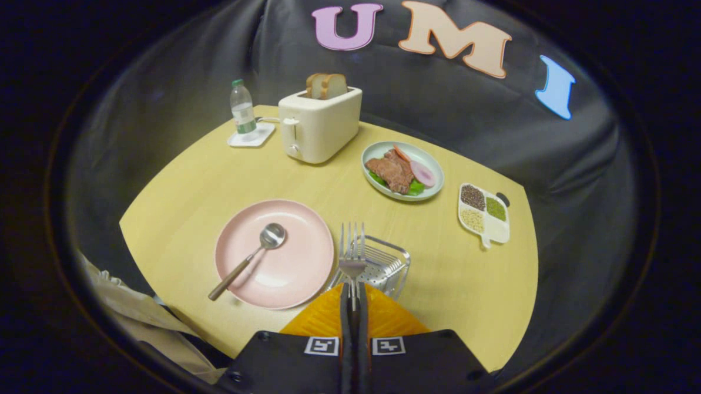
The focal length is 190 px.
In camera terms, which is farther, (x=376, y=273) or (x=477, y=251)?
(x=477, y=251)

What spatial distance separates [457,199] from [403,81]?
19.07 inches

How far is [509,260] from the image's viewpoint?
308 millimetres

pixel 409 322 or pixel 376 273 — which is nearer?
pixel 409 322

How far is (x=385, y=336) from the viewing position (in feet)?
0.217

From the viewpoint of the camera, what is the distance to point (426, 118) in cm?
60.5

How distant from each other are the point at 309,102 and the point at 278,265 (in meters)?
0.363

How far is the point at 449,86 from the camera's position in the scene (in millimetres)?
463

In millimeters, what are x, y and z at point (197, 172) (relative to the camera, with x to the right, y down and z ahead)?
(-448, -91, 427)

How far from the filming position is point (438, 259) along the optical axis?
0.317 meters

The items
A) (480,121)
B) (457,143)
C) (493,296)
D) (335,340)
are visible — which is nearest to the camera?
(335,340)

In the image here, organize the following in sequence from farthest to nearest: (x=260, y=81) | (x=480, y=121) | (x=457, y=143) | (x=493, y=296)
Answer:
(x=260, y=81), (x=457, y=143), (x=480, y=121), (x=493, y=296)

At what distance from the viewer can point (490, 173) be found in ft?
1.694

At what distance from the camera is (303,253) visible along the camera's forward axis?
0.308 m

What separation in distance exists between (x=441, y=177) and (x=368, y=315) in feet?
1.381

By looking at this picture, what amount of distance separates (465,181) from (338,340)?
0.538 m

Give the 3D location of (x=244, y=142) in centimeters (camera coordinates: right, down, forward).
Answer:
(-32.5, -19.8, 50.7)

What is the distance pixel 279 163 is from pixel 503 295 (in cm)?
63.8

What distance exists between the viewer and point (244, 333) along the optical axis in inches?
7.99

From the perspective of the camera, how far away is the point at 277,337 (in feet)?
0.186

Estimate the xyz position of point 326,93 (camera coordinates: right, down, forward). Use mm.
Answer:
(-55, -269, 374)

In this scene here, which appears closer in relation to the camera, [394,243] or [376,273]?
[376,273]

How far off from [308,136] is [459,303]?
482 millimetres
